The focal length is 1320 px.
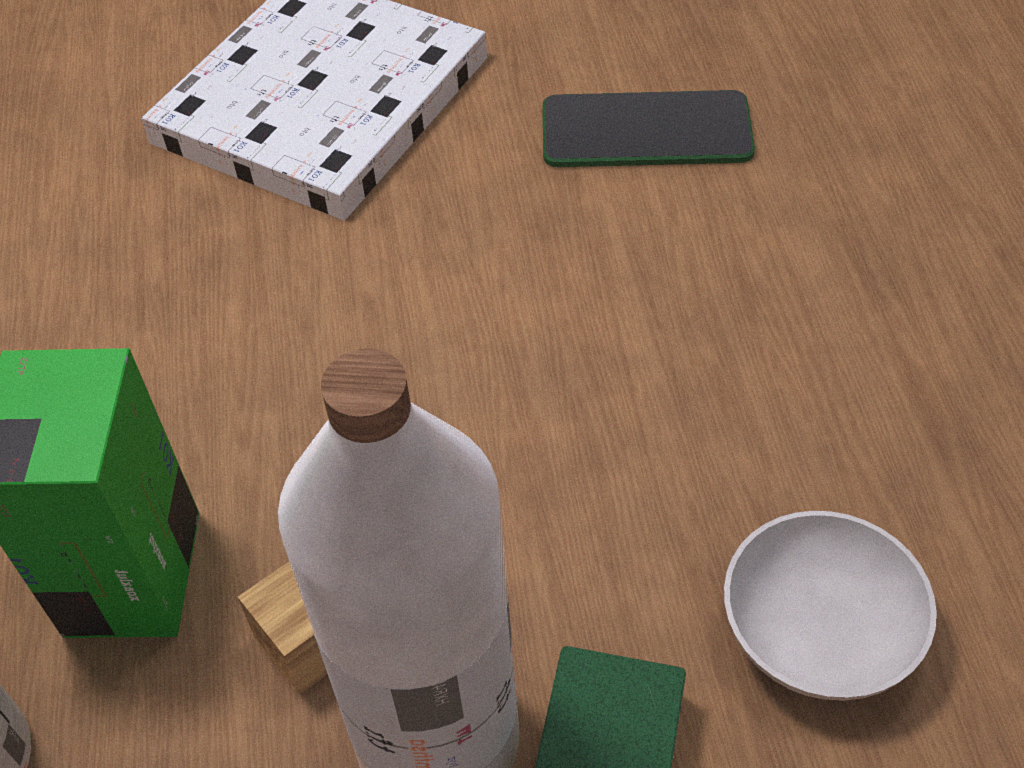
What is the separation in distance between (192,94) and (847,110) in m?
0.497

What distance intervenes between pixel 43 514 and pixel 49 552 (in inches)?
1.47

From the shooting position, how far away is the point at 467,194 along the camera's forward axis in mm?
958

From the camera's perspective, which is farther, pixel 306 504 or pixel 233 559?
pixel 233 559

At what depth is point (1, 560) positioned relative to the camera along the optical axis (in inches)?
30.88

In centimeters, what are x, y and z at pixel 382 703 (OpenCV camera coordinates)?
(-5.6, 13.9, 57.2)

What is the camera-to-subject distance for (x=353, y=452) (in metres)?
0.469

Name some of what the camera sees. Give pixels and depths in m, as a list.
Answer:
- phone (647, 128): 0.982 m
- box (92, 494): 0.630 m

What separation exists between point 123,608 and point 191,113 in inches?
16.49

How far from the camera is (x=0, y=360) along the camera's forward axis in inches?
26.38

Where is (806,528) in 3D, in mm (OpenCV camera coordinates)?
(167, 82, 747)

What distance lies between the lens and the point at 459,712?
23.19 inches

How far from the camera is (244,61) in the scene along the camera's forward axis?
1019 mm

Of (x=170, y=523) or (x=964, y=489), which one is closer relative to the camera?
(x=170, y=523)

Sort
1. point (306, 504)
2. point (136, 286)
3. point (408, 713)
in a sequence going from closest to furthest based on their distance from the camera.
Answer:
point (306, 504) → point (408, 713) → point (136, 286)

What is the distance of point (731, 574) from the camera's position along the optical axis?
28.35 inches

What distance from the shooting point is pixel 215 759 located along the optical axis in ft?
2.308

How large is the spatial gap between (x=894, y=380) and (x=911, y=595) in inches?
6.64
